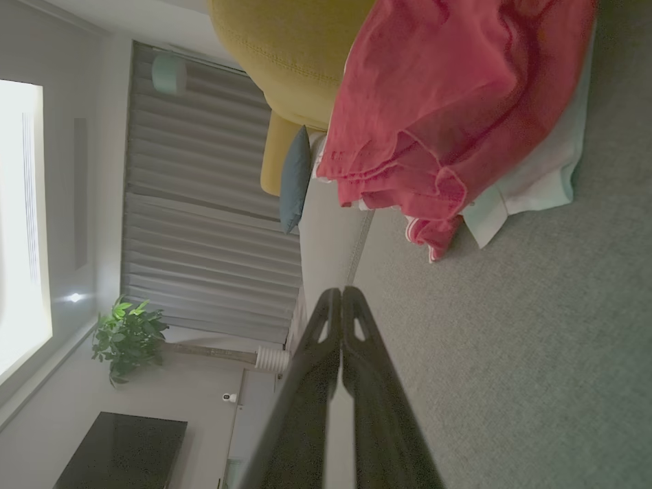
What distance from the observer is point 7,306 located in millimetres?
2727

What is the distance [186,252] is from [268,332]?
1.43 m

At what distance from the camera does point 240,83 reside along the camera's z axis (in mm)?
3523

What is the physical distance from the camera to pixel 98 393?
3.03 m

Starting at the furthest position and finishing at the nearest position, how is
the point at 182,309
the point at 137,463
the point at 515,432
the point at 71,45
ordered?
the point at 182,309, the point at 71,45, the point at 137,463, the point at 515,432

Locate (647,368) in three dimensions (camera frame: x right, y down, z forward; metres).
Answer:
(0.112, 0.043, 0.107)

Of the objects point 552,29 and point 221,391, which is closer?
point 552,29

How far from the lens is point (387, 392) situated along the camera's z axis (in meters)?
0.07

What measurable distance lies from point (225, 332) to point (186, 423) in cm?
154.9

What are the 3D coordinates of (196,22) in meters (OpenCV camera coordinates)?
(-0.667, -1.150, 1.846)

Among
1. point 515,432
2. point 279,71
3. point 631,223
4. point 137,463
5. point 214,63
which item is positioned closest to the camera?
point 631,223

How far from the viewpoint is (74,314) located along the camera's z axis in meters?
3.72

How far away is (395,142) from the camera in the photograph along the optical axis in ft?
0.52

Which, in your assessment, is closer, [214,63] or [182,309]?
[214,63]

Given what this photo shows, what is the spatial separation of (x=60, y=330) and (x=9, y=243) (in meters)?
1.28

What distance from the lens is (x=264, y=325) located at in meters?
4.38

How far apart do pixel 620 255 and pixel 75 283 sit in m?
4.54

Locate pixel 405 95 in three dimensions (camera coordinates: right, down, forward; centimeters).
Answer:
(4.5, -8.5, 19.7)

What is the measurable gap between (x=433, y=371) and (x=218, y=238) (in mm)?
3991

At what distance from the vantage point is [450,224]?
0.687 feet

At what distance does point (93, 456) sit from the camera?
2414mm

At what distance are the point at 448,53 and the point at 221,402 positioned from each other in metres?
3.65

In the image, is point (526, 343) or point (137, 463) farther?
point (137, 463)
